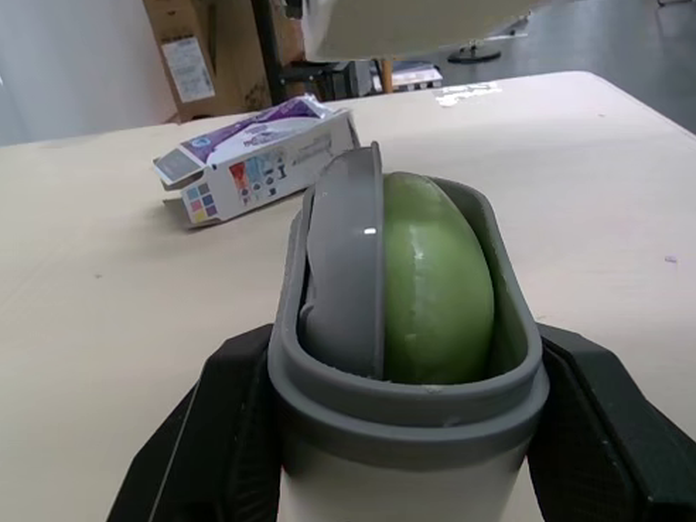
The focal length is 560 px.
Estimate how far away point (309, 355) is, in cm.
7.3
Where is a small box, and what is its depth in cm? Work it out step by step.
Pixel: (236, 169)
Edges: (178, 191), (352, 123)
Size in pixels = √((352 - 178)² + (191 - 123)²) = 187 px
True size ≈ 11.4 cm
Distance from the camera = focal length × true size / size in pixels = 560 × 11.4 / 187 = 34.1 cm
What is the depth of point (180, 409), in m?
0.07
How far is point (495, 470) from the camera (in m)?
0.08
